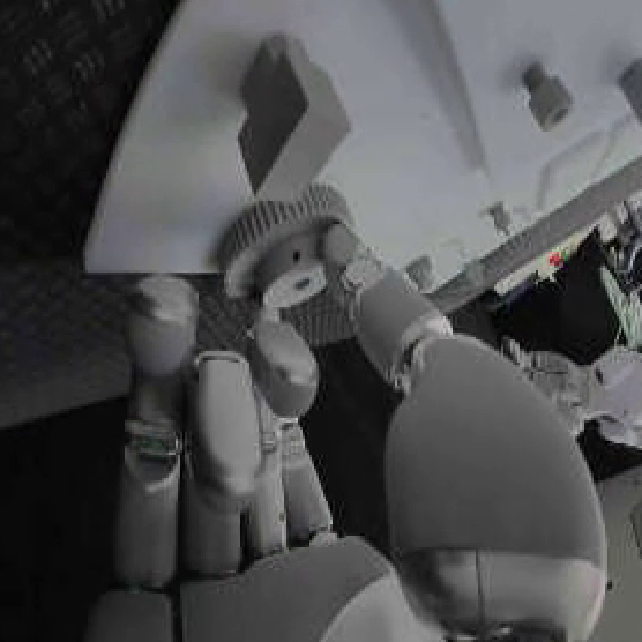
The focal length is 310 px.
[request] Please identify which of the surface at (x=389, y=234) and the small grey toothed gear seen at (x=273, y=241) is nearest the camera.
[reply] The small grey toothed gear seen at (x=273, y=241), by the look of it.
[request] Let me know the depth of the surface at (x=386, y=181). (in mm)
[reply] About 135 millimeters.
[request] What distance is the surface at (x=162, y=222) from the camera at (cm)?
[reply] It's roughly 9.6 centimeters from the lens.
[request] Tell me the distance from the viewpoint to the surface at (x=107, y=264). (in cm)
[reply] Looks like 9.7 centimeters.
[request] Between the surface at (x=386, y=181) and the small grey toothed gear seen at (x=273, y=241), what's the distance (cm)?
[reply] roughly 5.6 centimeters
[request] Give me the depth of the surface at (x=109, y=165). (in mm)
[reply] It's roughly 75 millimeters from the lens.
